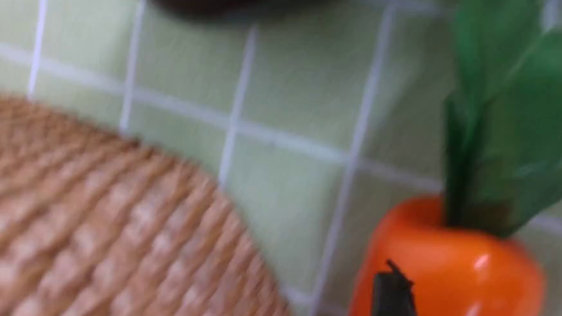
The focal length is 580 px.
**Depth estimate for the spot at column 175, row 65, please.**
Around 18.8cm.

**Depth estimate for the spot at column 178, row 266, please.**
Around 14.9cm.

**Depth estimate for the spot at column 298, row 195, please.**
Around 17.3cm.

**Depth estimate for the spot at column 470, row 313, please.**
Around 12.1cm.

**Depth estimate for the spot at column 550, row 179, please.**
Around 12.2cm.

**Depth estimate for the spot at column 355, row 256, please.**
Around 16.7cm.

